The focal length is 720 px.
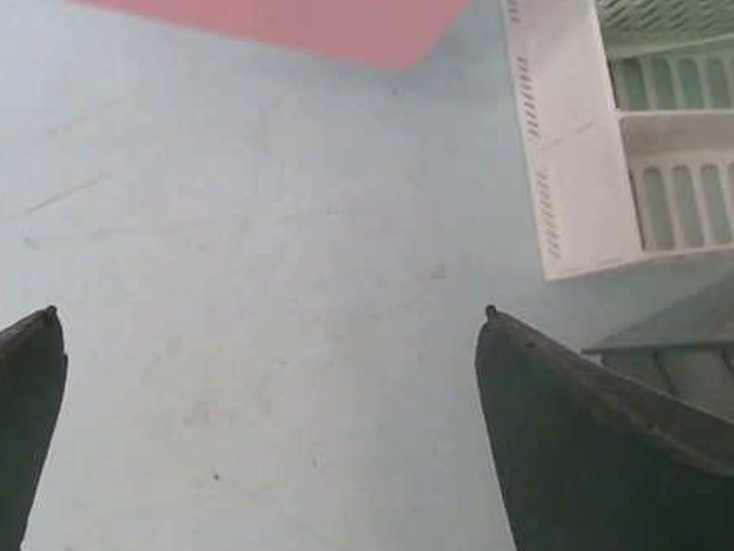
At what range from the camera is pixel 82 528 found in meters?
0.38

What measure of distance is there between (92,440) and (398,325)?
19.2 cm

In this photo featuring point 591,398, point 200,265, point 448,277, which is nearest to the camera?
point 591,398

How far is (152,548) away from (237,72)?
0.933ft

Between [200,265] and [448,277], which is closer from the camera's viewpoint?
[200,265]

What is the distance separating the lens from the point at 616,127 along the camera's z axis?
1.353 ft

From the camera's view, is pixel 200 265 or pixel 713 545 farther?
pixel 200 265

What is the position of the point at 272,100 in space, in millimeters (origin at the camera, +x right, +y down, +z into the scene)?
(-60, -110, 444)

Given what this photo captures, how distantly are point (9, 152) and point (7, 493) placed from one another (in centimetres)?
33.4

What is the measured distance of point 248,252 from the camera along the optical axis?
16.81 inches

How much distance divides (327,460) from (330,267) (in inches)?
4.50

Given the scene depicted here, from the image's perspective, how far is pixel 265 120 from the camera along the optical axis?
0.44 metres

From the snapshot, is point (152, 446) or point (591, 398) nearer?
point (591, 398)

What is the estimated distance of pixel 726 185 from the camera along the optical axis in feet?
1.77

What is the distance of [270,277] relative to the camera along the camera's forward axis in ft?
1.41

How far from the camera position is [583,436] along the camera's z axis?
4.07 inches

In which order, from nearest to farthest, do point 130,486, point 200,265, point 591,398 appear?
point 591,398 < point 130,486 < point 200,265

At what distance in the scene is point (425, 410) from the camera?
0.45 metres

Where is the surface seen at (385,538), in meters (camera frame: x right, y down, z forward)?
(0.009, 0.153, 0.431)

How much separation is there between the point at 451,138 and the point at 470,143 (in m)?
0.01

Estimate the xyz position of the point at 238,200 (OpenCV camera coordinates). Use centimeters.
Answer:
(-7.9, -4.6, 42.9)

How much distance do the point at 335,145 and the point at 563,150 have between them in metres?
0.14

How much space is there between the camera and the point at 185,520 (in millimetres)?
396
